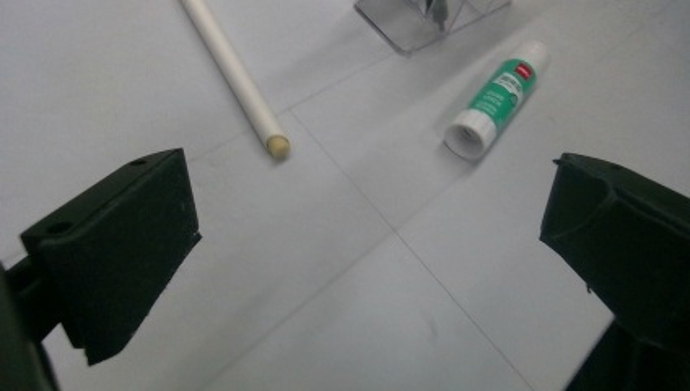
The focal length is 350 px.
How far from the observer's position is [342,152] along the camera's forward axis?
0.654 feet

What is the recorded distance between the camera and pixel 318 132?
0.202 meters

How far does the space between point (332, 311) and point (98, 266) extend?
0.117 meters

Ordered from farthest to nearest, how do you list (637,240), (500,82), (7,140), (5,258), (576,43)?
1. (576,43)
2. (500,82)
3. (7,140)
4. (5,258)
5. (637,240)

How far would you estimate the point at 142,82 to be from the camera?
197 millimetres

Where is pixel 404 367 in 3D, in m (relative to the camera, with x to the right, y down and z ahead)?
(0.027, 0.077, 0.158)

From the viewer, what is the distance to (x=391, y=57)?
23.7cm

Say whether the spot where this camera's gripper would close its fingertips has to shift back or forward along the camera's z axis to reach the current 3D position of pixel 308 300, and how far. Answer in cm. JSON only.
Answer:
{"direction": "forward", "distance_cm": 5.5}

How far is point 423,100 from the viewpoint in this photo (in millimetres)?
226

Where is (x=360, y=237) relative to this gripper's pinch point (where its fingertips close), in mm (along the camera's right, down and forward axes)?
(3, 26, 72)

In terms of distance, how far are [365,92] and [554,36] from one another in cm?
17.2

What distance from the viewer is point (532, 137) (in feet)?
0.748

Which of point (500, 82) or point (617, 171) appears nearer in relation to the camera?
point (617, 171)

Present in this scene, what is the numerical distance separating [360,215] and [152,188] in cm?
12.3

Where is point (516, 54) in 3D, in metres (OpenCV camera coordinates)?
(0.109, -0.090, 0.224)

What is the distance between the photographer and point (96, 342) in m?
0.062

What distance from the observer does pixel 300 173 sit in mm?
189

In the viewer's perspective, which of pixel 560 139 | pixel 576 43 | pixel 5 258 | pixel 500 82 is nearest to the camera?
pixel 5 258

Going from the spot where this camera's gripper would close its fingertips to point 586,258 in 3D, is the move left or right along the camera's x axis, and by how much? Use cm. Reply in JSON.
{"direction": "right", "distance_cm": 4.7}

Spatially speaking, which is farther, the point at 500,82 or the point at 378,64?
the point at 378,64

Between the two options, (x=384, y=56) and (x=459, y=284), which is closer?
(x=459, y=284)

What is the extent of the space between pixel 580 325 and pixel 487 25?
0.215 m

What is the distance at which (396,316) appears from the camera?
0.546 feet

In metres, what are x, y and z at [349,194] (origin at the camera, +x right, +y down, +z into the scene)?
(0.002, -0.001, 0.189)

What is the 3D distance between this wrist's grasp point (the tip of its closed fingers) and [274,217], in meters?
0.081

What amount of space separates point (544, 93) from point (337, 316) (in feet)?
0.688

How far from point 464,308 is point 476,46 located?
187 mm
